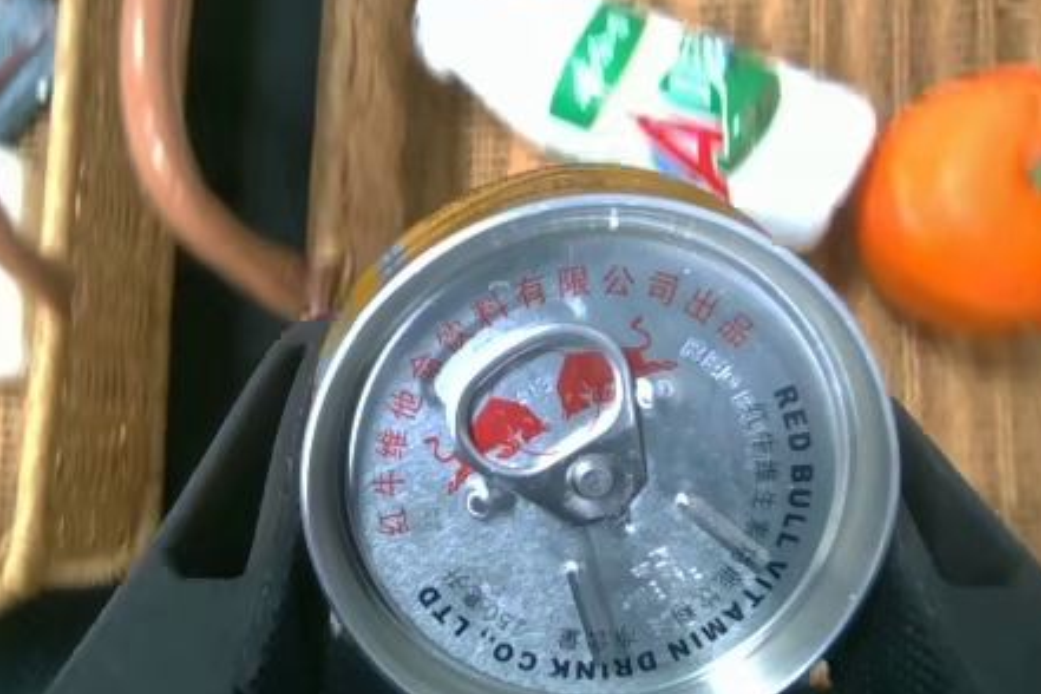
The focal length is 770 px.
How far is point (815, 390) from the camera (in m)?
0.087
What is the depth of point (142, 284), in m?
0.275
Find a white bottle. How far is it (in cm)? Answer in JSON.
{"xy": [638, 105], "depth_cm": 22.5}
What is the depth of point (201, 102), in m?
0.303
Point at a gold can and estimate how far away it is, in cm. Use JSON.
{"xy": [596, 468], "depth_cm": 8.6}
